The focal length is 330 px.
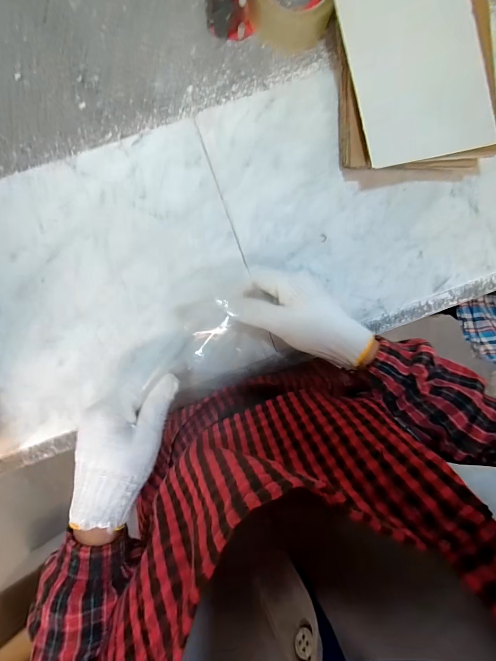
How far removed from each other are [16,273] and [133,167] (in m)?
0.185

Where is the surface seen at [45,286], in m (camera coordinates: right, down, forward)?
(-0.238, -0.053, 0.390)

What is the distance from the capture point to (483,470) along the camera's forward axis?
0.186m

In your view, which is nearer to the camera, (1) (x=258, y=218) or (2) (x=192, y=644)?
(2) (x=192, y=644)

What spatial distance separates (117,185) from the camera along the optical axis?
386mm

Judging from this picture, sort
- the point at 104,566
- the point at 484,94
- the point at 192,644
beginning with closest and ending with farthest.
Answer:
the point at 192,644
the point at 104,566
the point at 484,94

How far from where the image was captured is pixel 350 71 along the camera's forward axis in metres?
0.349

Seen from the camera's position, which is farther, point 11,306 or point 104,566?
point 11,306

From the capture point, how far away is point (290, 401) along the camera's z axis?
0.989 ft

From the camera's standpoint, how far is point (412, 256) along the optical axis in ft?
1.380

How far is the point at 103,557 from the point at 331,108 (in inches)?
20.26

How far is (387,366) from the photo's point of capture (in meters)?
0.303

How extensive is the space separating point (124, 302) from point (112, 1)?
358 millimetres

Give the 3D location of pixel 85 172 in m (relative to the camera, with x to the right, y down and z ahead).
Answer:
(-0.190, -0.186, 0.383)

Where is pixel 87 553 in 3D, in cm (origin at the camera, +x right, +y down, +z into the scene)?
(-12.4, 17.2, 26.6)

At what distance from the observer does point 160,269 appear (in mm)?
399

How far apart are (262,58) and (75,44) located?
0.223 meters

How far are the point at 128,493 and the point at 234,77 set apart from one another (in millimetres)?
471

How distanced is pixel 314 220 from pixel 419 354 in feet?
0.664

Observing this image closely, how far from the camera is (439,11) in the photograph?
0.350 metres

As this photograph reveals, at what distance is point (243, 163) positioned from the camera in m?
0.393

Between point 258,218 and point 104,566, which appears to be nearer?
point 104,566

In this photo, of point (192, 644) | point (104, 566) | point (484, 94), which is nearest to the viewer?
point (192, 644)
